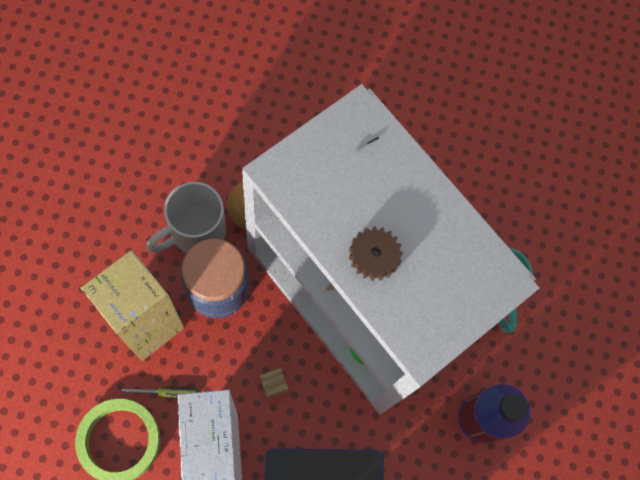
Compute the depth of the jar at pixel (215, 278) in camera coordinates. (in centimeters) 100.9
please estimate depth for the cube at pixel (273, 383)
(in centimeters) 105.4
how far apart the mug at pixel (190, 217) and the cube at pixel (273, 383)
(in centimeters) 25.1
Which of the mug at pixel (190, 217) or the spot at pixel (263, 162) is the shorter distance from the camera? spot at pixel (263, 162)
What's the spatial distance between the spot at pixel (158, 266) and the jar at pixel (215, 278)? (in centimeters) 14.0
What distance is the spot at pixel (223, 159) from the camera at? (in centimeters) 116.6
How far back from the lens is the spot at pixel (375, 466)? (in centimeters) 105.2
